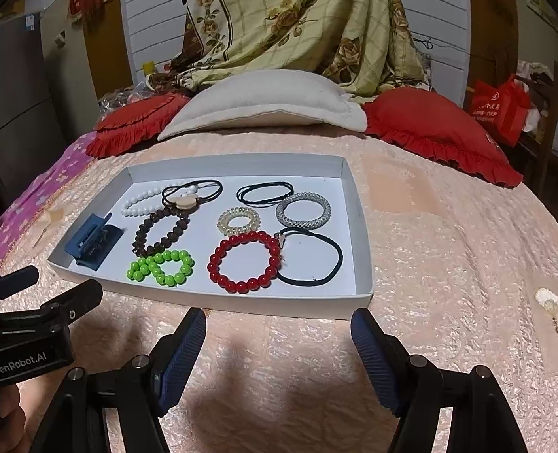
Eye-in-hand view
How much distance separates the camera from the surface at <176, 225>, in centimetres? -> 25.8
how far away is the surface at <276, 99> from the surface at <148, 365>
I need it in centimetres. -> 45.6
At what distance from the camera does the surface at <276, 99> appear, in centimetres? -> 41.7
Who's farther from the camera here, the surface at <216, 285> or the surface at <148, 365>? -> surface at <216, 285>
